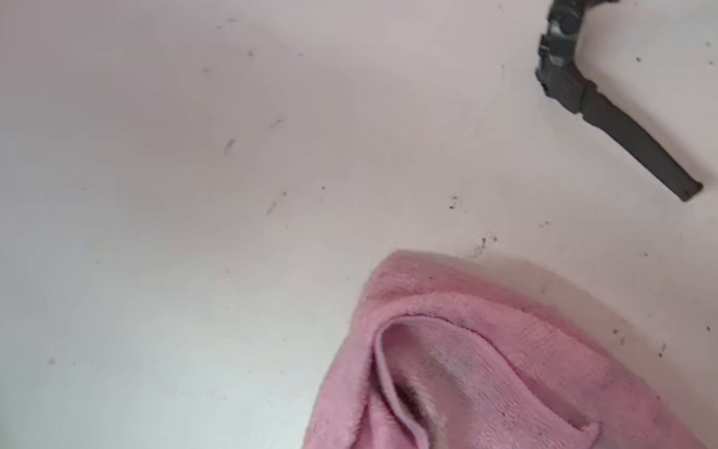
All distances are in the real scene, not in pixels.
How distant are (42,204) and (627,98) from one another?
0.397 metres

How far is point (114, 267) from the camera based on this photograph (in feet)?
1.207

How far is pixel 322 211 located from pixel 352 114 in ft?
0.195

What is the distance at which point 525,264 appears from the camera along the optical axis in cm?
24.8

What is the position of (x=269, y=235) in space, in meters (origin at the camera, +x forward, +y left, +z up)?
(0.322, 0.050, -0.006)

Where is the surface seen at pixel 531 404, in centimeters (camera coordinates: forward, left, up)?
(19.5, -6.9, -6.7)

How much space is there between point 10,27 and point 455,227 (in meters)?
0.439

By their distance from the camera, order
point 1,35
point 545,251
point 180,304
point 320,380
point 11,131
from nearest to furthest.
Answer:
point 545,251 → point 320,380 → point 180,304 → point 11,131 → point 1,35

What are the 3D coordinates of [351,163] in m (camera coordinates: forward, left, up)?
(0.312, 0.002, 0.033)

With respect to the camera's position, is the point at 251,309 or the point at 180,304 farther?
the point at 180,304

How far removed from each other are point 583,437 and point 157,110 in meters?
0.341

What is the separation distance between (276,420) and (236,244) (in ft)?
0.332

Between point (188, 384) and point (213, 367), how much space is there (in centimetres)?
1.7

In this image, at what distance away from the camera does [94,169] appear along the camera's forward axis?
404 mm

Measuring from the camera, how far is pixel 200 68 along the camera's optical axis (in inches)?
15.40

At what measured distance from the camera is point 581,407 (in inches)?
7.58

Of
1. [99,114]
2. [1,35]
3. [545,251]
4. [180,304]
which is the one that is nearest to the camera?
[545,251]

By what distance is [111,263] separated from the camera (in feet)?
1.214

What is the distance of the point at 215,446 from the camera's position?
0.972 ft

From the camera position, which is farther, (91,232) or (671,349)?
(91,232)

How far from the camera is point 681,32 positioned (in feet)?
0.806

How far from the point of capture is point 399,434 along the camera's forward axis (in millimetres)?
204

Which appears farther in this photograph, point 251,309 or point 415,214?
point 251,309
